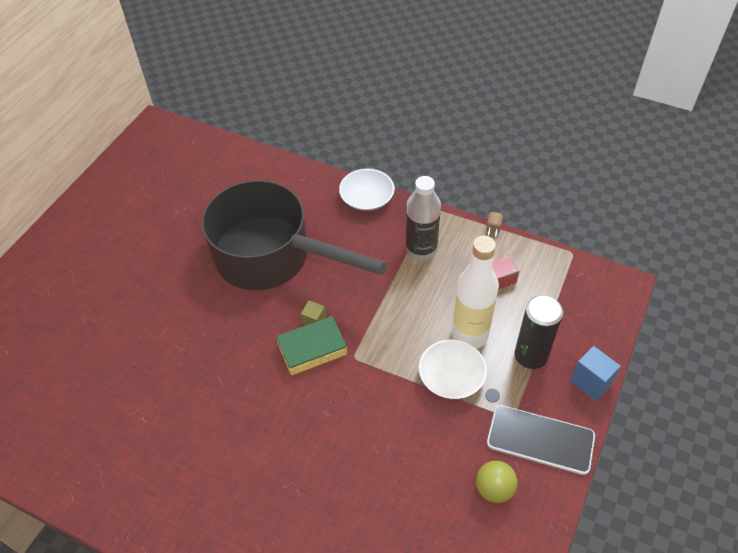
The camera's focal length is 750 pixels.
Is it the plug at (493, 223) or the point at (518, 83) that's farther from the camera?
the point at (518, 83)
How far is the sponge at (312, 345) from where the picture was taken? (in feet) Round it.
4 ft
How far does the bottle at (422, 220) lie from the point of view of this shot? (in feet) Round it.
4 ft
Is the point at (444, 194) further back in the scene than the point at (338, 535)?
yes
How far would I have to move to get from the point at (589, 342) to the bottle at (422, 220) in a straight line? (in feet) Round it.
1 ft
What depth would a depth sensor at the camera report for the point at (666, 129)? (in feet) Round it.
8 ft
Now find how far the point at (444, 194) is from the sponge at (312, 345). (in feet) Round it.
4 ft
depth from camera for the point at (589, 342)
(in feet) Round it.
4 ft
